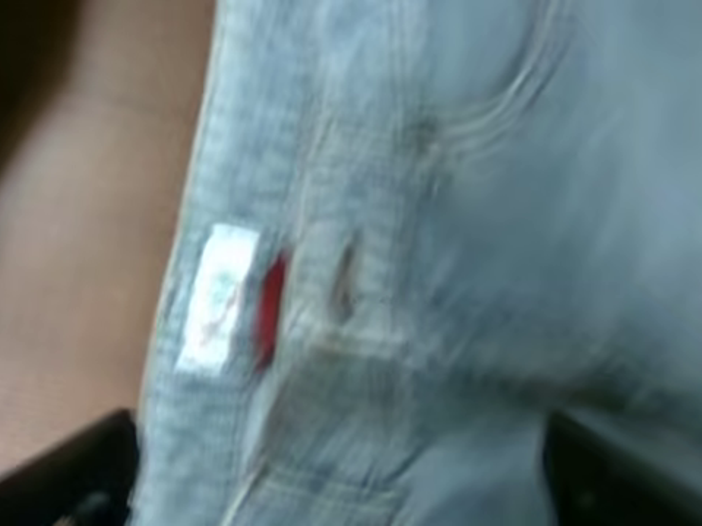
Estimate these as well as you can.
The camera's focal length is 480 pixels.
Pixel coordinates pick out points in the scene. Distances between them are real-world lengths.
How long would a straight line from point <54, 249> to point <582, 209> be?
21.3 cm
What is the Euclidean distance between point <249, 437> and point <455, 361>?
9.0 cm
From the camera, how far is point <582, 209>?
20.4 cm
Point <249, 437>: less than 8 cm from camera? Write 1 for yes and 0 for no.
0
